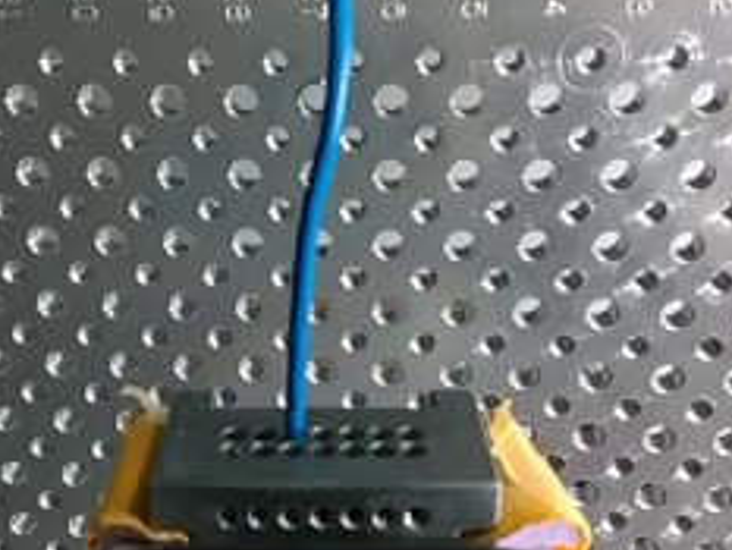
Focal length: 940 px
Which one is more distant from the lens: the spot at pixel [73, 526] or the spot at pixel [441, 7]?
the spot at pixel [73, 526]

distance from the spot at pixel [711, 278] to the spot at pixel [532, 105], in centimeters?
7.0 cm

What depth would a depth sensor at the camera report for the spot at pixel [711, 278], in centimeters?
26.7 cm

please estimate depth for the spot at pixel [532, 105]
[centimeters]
25.2 cm

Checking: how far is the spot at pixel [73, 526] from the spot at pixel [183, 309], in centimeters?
9.1 cm

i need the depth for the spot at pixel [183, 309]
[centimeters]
27.9 cm

